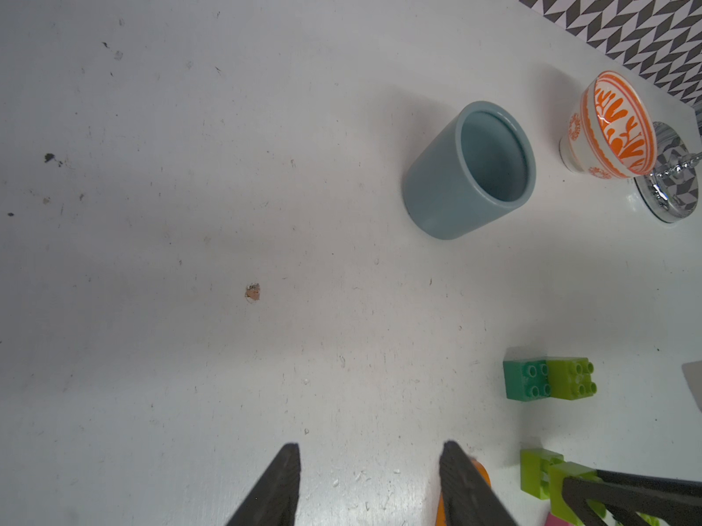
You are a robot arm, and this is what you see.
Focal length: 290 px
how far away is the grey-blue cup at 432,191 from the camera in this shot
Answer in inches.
approximately 8.9 in
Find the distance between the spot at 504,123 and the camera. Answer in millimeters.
approximately 228 mm
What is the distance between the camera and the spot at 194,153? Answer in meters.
approximately 0.209 m
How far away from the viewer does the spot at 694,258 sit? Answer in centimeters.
approximately 45.1 cm
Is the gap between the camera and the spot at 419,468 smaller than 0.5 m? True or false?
true
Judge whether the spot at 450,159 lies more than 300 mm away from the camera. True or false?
false
